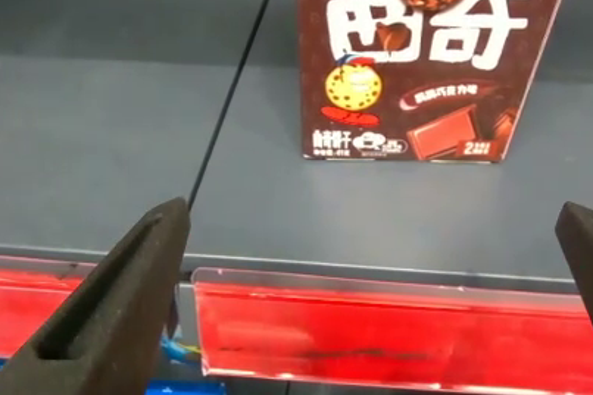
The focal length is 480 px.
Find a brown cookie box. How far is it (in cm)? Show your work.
Position in the image: (425, 62)
Endpoints: (300, 64), (539, 64)
Apparent size = 539 - 300 = 239 px
True size ≈ 9.1 cm
Depth = focal length * true size / apparent size = 480 * 9.1 / 239 = 18.3 cm
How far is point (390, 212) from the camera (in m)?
0.20
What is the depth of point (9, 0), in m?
0.30
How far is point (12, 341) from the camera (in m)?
0.21
